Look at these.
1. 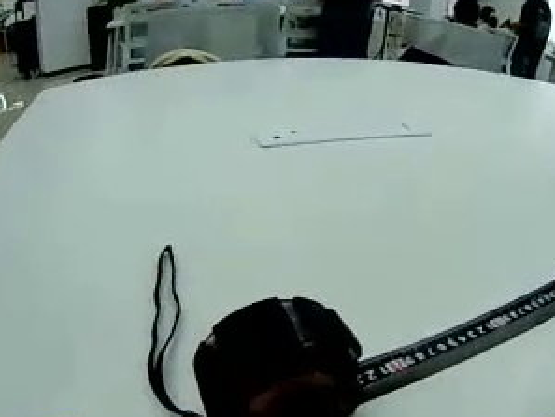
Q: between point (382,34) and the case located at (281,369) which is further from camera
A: point (382,34)
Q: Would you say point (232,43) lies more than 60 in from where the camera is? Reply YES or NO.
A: NO
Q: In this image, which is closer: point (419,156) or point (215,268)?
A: point (215,268)
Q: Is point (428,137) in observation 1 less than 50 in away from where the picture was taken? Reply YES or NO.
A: YES
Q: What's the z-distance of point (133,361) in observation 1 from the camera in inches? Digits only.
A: 9.8
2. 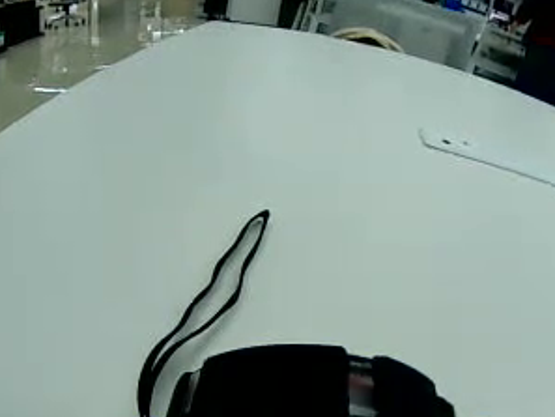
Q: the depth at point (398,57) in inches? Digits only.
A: 33.9
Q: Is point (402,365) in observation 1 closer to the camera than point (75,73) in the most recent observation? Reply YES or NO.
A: YES
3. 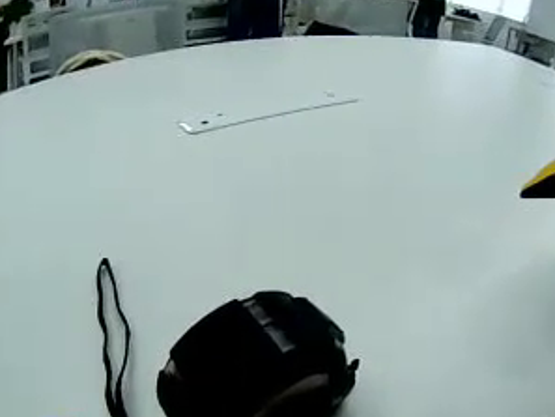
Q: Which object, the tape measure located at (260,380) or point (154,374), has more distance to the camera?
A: point (154,374)
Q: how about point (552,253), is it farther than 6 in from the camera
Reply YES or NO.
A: YES
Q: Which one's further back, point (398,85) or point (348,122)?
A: point (398,85)
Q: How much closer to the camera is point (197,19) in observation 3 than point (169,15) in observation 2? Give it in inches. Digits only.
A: 64.9
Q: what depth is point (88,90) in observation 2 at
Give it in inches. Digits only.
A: 17.5
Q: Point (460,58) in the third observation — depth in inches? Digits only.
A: 45.8
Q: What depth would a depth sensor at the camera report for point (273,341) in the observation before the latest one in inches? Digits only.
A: 7.4
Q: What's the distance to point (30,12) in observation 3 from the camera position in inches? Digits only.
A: 95.9
